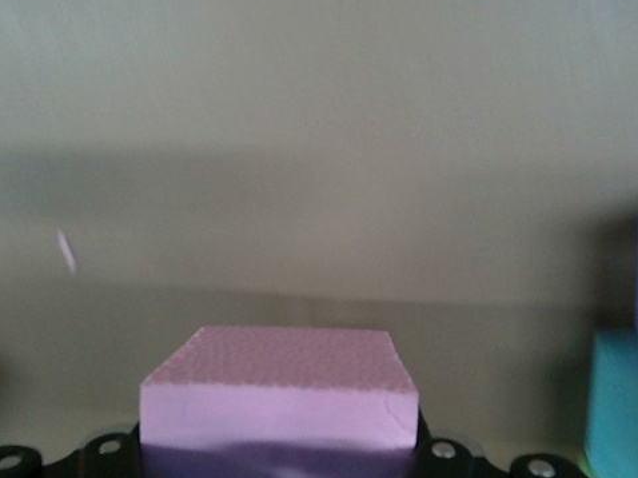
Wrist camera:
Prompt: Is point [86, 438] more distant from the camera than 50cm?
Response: No.

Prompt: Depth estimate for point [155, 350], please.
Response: 23.8cm.

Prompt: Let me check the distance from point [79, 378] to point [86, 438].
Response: 3.2cm.

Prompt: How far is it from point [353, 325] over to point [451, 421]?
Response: 6.3cm.

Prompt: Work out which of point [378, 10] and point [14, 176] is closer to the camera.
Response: Point [378, 10].

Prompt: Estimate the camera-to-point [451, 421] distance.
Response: 23.1cm.

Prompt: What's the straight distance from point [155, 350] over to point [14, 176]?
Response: 9.8cm.

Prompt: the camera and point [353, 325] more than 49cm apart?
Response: No.

